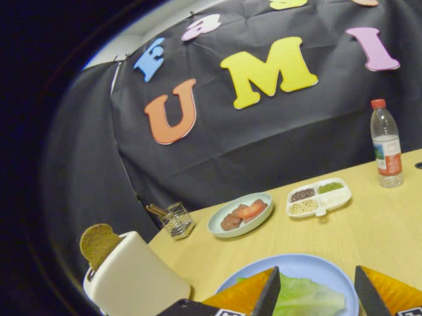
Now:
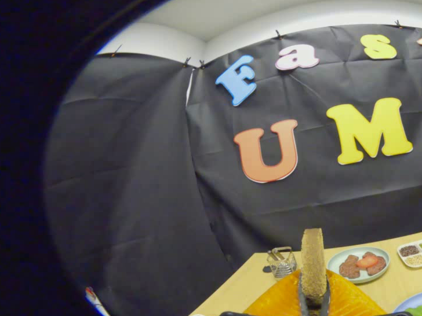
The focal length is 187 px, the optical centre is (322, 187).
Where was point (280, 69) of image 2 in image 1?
[185, 40]
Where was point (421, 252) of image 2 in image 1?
[314, 195]
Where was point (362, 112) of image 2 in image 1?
[257, 55]
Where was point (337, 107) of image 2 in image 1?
[231, 57]
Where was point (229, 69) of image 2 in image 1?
[145, 53]
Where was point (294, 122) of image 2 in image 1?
[193, 81]
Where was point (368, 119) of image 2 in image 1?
[264, 60]
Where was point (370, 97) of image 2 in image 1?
[267, 41]
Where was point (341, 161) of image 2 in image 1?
[237, 105]
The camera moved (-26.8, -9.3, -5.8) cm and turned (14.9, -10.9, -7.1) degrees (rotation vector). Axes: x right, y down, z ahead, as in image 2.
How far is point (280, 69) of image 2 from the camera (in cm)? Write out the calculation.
Match in image 1: (185, 40)
Lens distortion: too large to triangulate
Estimated depth ≈ 77.5 cm
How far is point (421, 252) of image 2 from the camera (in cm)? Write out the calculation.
Match in image 1: (314, 195)
Lens distortion: too large to triangulate
Estimated depth ≈ 51.6 cm
